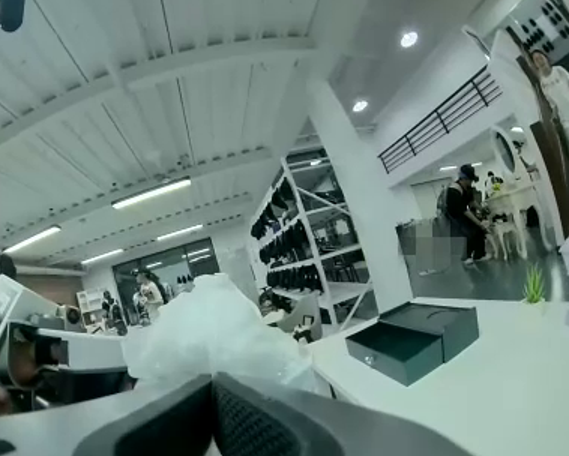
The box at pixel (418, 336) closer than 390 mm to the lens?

no

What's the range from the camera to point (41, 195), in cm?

about 191.0 cm

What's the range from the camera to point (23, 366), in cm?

about 7.9 cm

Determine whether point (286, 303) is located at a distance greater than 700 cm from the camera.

no

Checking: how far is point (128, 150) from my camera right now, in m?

about 2.223 m

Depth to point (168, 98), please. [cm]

about 188.2 cm

